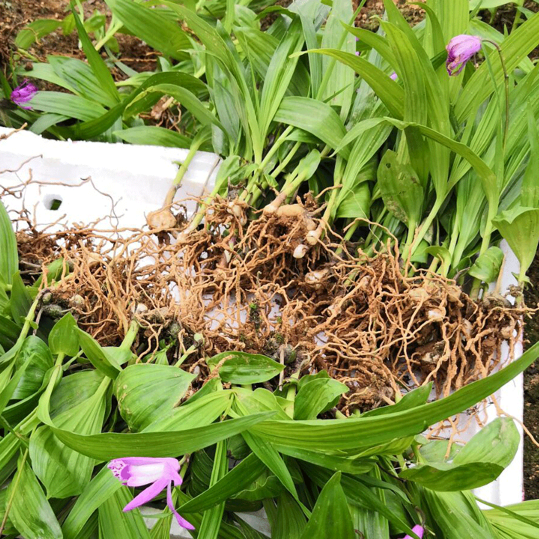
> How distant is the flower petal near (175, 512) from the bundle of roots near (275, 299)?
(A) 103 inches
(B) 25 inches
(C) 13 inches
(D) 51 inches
C
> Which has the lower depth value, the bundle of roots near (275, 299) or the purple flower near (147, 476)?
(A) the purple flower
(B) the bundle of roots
A
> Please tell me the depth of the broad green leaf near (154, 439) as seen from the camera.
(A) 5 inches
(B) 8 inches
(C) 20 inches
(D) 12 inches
C
